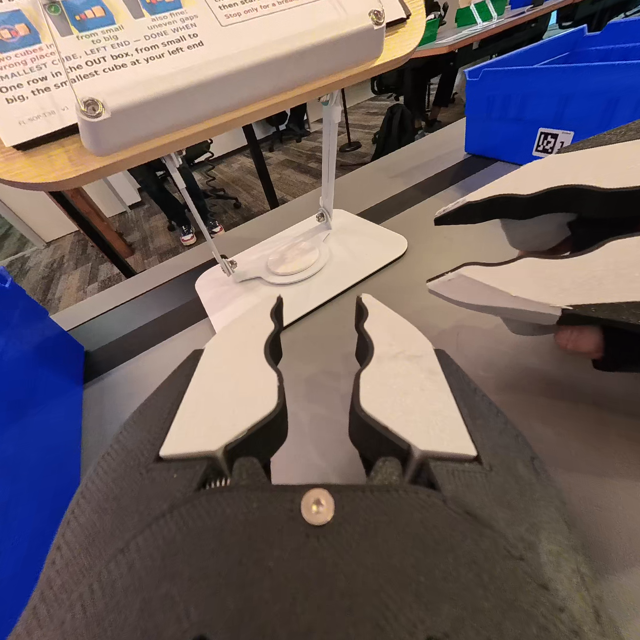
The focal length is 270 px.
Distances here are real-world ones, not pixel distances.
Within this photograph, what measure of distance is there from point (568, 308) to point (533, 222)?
0.220 feet

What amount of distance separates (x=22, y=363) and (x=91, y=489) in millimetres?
225

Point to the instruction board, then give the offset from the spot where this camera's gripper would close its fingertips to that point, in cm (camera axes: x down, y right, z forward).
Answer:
(207, 52), offset (-16.0, -7.2, 2.8)

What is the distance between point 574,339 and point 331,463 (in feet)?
0.46

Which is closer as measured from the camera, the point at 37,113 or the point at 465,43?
the point at 37,113

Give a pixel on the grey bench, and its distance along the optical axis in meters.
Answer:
(573,440), 0.146 meters

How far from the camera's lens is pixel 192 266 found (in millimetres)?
378

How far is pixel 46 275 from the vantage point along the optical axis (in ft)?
7.80

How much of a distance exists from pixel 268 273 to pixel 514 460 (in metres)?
0.28

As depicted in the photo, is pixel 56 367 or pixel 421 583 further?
pixel 56 367

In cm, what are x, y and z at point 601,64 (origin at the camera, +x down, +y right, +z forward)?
(-23.3, 25.7, 24.5)

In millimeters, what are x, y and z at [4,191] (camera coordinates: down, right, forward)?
(-1262, -3091, 2631)

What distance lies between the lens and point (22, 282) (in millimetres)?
2389

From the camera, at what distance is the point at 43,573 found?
4.5 cm

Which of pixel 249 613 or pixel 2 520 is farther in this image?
pixel 2 520

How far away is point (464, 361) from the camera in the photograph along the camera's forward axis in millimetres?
191

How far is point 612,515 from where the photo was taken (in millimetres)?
123

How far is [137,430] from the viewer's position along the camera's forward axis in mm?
66

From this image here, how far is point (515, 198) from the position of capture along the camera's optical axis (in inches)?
5.08
